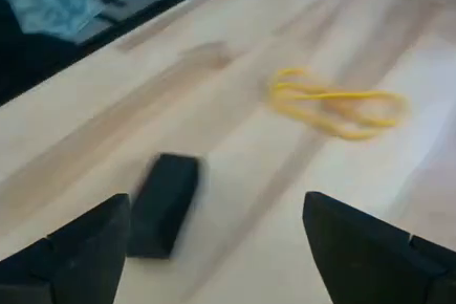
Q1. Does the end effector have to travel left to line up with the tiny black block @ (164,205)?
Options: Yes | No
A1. Yes

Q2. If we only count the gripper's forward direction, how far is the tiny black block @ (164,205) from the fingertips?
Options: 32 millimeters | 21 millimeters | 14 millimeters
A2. 32 millimeters

